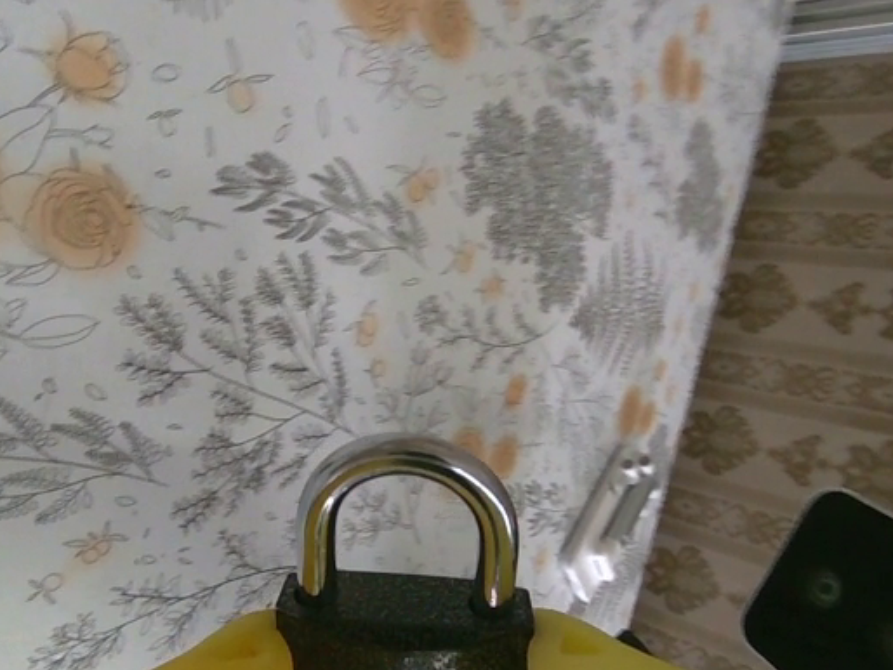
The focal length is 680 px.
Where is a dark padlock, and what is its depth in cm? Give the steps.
Location: (410, 665)
Opposite edges: (279, 601), (535, 626)
Size in the image = sqrt((535 - 279)**2 + (626 - 601)**2) = 257 px
Physical size ~ 3.2 cm
Depth = focal length * physical size / size in the image = 680 * 3.2 / 257 = 8.5 cm
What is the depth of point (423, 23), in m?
0.264
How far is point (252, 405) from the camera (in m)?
0.241
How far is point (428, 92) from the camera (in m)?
0.275
